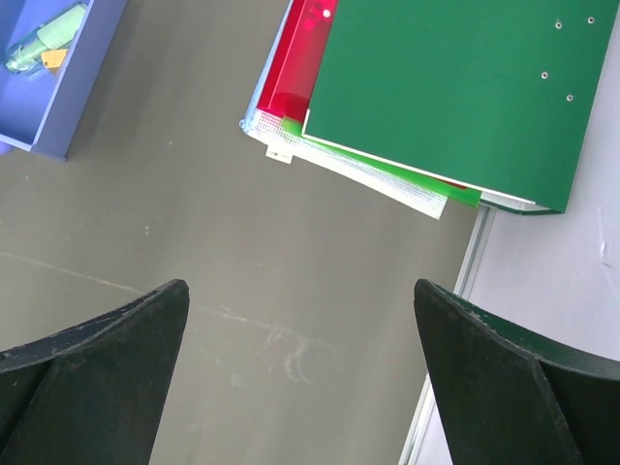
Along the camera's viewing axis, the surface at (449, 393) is 11.4 centimetres out.
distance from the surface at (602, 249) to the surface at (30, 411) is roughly 43.9 centimetres
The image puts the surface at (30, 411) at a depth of 6.4 centimetres.
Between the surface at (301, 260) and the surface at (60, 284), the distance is 22.8 centimetres.
